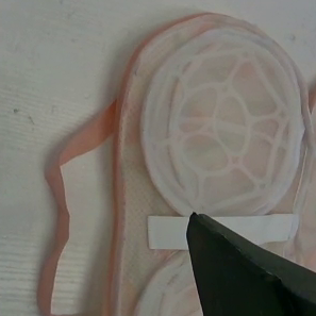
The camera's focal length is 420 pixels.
Input: Estimate the distance from the camera to the spot at pixel (117, 32).
A: 11.9 inches
B: 7.6 inches
Output: A
Input: Estimate the distance from the camera to the bag at (215, 125).
A: 8.6 inches
B: 3.5 inches
C: 13.6 inches
D: 5.5 inches
Output: C
Input: Estimate the distance from the camera to the spot at pixel (20, 228).
A: 6.8 inches
B: 10.6 inches
Output: B
Input: Estimate the distance from the camera to the spot at pixel (83, 234).
A: 21.4 inches
B: 11.5 inches
Output: B
Input: Estimate the distance from the camera to the spot at pixel (123, 191).
A: 11.7 inches
B: 26.5 inches
C: 17.6 inches
D: 39.8 inches
Output: A
Input: Estimate the distance from the camera to the spot at pixel (36, 263).
A: 10.9 inches
B: 5.6 inches
C: 1.5 inches
D: 2.8 inches
Output: A
